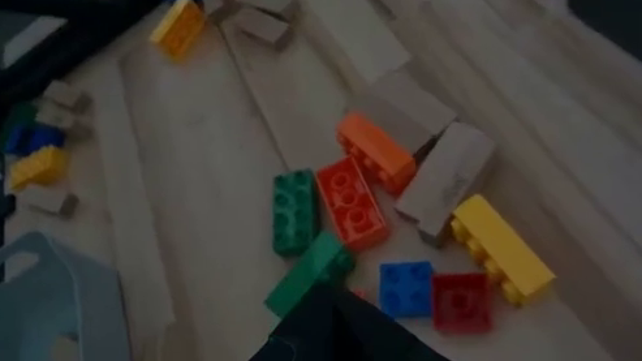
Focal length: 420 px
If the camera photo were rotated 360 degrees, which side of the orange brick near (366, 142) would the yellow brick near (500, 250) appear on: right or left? right
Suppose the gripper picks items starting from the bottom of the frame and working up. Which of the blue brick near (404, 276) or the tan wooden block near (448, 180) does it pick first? the blue brick
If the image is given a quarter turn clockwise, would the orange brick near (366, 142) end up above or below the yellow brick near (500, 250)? above
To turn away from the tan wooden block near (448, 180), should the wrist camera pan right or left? left
